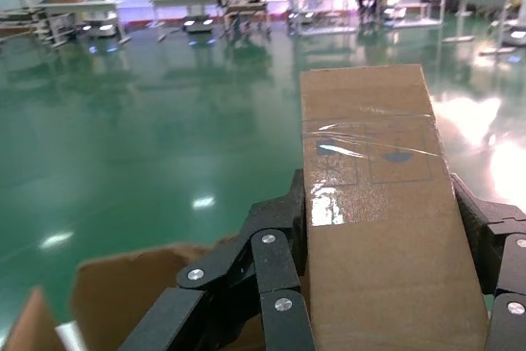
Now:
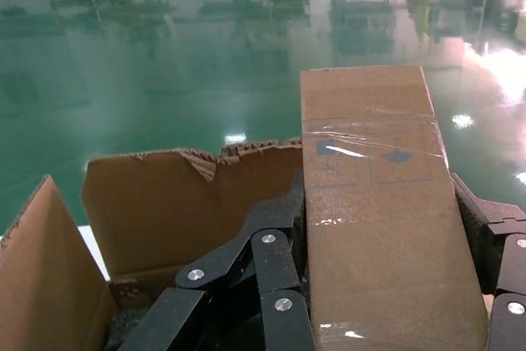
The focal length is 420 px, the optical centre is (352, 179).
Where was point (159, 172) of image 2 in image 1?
[151, 270]
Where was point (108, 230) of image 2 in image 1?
[96, 335]
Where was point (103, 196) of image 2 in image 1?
[90, 300]
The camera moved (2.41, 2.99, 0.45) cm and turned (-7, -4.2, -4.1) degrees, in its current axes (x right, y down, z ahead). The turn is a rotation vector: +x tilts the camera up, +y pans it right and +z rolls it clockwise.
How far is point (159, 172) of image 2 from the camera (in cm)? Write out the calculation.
In image 1: (151, 270)
Lens distortion: small
Corrected for the turn = (151, 270) rotated by (7, 4.2, 4.1) degrees = (187, 203)
Shift in y = 203 − 172 = 31 px
Pixels from centre = 203 − 179 = 24 px
Depth = (focal length × move down − pixels from centre × move ahead) ÷ shift = (420 × 2.99 − 24 × 0.45) ÷ 31 = (1255.8 − 10.8) ÷ 31 = 1245 ÷ 31 = 40.2 cm
